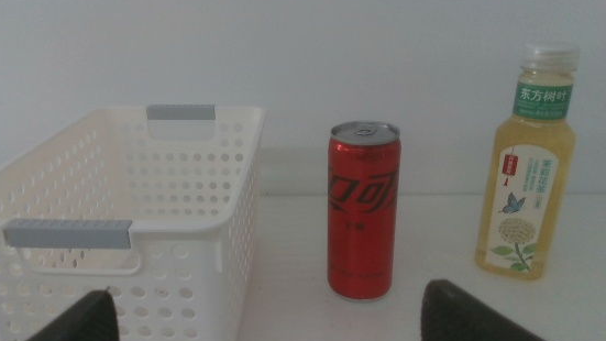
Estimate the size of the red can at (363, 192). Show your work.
Real size: about 15.1 cm
Edges: (360, 299), (365, 121)
Apparent size = sqrt((365 - 360)^2 + (299 - 121)^2) = 178 px
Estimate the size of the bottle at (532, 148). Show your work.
Real size: about 20.3 cm
Edges: (505, 275), (555, 43)
Apparent size = sqrt((555 - 505)^2 + (275 - 43)^2) = 237 px
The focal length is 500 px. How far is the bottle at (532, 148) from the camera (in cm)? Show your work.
Distance = focal length * real size / apparent size = 500 * 20.3 / 237 = 42.8 cm
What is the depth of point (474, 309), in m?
0.098
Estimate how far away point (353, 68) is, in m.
0.580
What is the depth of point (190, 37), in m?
0.572
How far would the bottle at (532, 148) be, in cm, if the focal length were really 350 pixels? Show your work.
Distance = focal length * real size / apparent size = 350 * 20.3 / 237 = 30.0 cm
